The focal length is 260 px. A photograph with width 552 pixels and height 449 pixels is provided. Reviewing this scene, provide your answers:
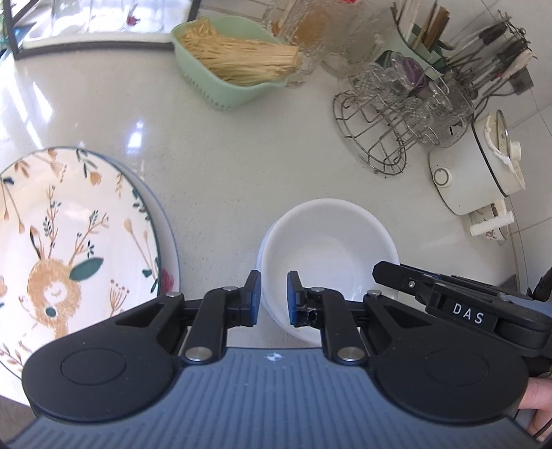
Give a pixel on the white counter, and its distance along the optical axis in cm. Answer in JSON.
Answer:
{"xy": [241, 166], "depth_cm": 27.6}

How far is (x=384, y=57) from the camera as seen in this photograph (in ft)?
1.172

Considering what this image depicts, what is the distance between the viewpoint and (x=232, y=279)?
0.232 meters

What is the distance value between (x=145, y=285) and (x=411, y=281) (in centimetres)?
19.1

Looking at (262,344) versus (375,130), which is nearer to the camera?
(262,344)

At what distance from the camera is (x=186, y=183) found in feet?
0.796

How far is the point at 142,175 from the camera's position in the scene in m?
0.225

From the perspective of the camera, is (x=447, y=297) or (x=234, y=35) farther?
(x=234, y=35)

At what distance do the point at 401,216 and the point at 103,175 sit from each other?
38.7cm

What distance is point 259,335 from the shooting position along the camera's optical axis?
225 millimetres

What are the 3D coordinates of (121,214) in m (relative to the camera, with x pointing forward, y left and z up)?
(0.173, 0.118, 0.002)

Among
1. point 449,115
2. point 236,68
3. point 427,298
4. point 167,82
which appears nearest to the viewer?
point 427,298

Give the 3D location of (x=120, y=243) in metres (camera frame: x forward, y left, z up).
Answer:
(0.170, 0.118, -0.020)

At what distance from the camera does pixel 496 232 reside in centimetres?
43.9

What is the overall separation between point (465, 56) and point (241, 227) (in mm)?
600

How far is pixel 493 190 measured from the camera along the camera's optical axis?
1.177ft

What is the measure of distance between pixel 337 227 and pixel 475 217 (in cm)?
52.2

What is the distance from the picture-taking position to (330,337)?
6.8cm
